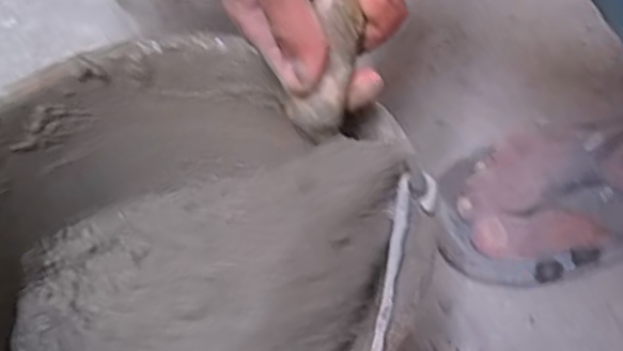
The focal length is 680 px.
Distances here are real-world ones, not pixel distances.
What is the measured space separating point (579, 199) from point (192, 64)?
26.3 cm

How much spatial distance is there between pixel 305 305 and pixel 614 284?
280mm

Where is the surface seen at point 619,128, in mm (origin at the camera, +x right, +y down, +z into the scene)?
(218, -34, 505)

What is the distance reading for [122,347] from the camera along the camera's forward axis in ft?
0.936

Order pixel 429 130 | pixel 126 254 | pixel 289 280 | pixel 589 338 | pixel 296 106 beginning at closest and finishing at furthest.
1. pixel 289 280
2. pixel 296 106
3. pixel 126 254
4. pixel 589 338
5. pixel 429 130

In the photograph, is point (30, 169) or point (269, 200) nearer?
point (269, 200)

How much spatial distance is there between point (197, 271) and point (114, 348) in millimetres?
53

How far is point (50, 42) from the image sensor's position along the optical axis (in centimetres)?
62.6

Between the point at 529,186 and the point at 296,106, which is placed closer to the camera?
the point at 296,106

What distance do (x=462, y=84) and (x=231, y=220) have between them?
1.174 ft

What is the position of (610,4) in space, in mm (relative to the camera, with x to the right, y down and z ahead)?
(151, -86, 356)

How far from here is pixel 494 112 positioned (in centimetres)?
56.6

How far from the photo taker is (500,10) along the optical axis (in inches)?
26.29

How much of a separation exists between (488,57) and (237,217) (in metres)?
0.400

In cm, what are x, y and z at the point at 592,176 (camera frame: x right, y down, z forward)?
(18.2, 0.0, 46.3)

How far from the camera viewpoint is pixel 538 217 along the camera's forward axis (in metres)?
0.463

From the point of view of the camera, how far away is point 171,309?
0.271 m

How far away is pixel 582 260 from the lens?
459 millimetres

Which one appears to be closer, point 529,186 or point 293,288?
point 293,288

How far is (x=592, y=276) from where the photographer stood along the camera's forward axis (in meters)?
0.468

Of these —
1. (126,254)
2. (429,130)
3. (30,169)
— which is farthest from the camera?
(429,130)

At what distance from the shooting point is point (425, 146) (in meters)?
0.544

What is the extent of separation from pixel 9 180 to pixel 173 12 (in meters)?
0.209
